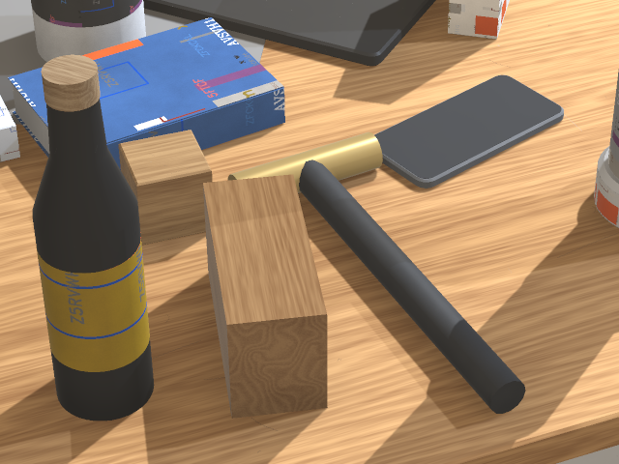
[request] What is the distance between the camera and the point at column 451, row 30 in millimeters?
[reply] 1379 millimetres
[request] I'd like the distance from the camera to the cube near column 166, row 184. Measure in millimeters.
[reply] 1141 millimetres
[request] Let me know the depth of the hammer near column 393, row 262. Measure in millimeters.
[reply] 1109 millimetres
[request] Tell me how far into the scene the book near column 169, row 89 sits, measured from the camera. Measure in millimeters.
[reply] 1260 millimetres
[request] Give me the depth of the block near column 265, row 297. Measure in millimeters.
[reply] 1004 millimetres
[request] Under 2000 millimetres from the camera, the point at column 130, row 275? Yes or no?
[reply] Yes
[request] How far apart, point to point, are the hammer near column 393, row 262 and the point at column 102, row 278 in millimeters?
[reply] 224 millimetres
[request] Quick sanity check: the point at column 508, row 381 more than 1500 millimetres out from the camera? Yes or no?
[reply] No
